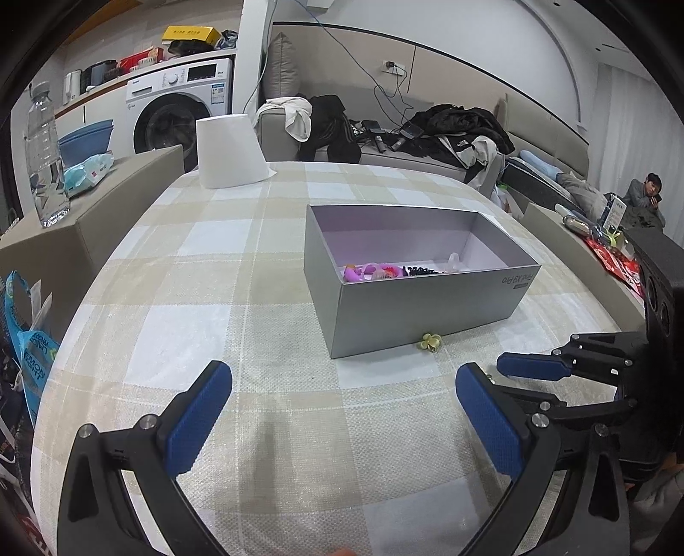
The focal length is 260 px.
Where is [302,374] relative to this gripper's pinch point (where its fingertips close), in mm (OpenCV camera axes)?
(-24, 16, 26)

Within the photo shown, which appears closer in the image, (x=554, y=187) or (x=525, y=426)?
(x=525, y=426)

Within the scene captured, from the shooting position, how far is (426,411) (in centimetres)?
14.5

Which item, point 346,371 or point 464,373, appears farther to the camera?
point 346,371

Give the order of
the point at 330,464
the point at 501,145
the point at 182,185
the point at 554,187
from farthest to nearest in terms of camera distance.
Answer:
the point at 554,187 → the point at 501,145 → the point at 182,185 → the point at 330,464

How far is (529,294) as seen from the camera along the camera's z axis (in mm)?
259

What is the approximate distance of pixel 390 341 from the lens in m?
0.173

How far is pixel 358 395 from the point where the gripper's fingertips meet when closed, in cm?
3.5

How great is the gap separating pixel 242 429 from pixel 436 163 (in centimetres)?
145.2

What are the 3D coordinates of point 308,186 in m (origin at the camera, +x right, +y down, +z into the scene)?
(-0.056, -0.173, 0.405)

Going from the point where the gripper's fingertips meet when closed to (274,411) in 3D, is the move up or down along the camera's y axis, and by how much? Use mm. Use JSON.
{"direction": "down", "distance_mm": 32}

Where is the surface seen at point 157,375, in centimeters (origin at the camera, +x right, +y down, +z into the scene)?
(-12.0, 5.4, 13.4)

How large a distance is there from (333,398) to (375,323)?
51mm

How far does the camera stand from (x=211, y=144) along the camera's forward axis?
0.324 metres

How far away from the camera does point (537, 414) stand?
0.063m

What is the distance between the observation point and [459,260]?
0.280 m

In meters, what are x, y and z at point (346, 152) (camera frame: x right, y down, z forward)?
(0.020, -0.634, 1.079)

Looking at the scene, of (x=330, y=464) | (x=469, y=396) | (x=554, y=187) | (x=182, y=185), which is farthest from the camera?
(x=554, y=187)

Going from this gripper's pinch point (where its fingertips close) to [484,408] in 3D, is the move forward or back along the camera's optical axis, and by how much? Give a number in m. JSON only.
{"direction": "back", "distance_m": 0.051}

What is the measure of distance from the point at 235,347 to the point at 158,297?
0.093m

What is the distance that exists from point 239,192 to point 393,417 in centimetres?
36.7

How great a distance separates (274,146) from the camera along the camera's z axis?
996 mm

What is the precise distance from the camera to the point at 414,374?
16.6cm

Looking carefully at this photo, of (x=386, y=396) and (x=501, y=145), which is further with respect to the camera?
(x=501, y=145)

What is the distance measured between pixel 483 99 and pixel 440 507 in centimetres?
249.7

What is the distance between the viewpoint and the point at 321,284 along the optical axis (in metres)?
0.169

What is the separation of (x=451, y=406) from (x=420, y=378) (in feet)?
0.094
